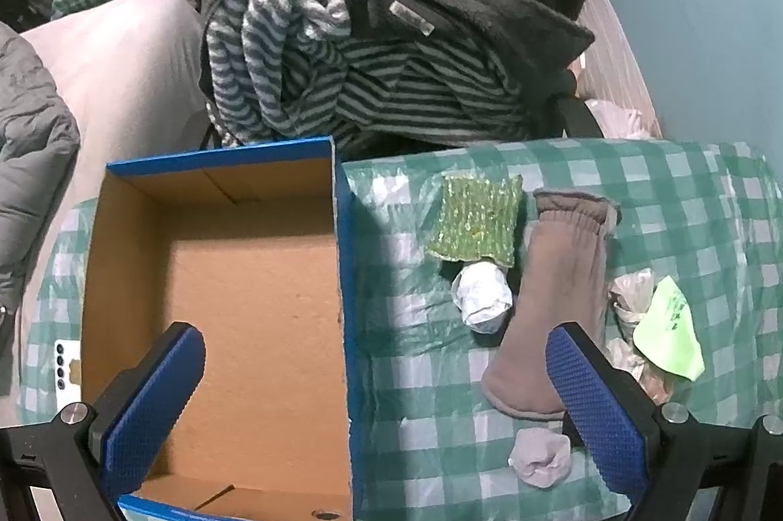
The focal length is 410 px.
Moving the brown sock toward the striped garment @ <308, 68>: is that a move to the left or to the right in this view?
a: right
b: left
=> b: left
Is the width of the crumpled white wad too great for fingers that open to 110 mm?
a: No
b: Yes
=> a: No
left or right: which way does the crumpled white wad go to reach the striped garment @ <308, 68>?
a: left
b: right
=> a: left
